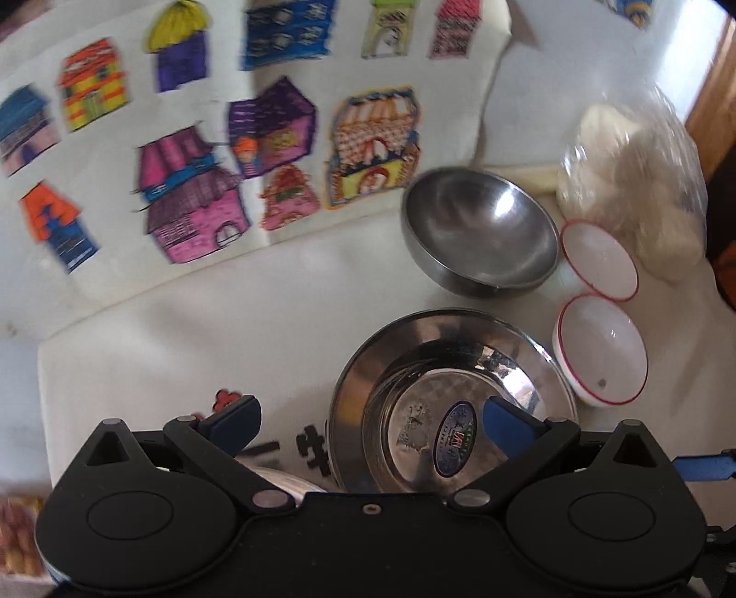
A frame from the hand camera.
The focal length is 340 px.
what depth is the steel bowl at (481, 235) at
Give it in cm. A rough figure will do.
Its depth is about 26 centimeters.
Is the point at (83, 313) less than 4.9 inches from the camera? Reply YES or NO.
NO.
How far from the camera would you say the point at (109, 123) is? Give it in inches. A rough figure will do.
Somewhere near 5 inches.
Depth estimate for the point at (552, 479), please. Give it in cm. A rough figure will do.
About 6 centimeters.
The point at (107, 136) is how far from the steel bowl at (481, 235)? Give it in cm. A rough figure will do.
Just about 27 centimeters.
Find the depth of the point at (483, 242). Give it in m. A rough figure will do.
Looks like 0.25 meters.
